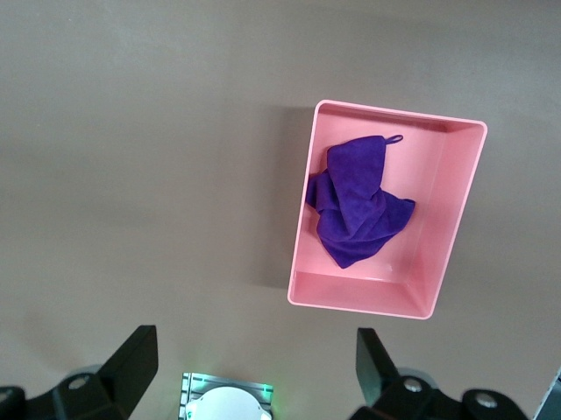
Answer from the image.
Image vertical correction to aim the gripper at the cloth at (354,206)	up
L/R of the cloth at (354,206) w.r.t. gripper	right
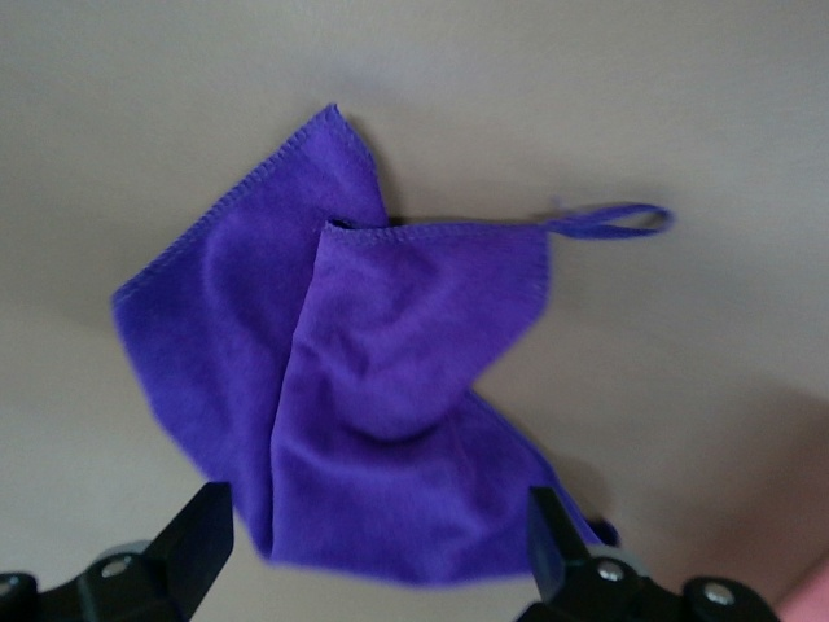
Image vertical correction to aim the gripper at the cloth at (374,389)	up
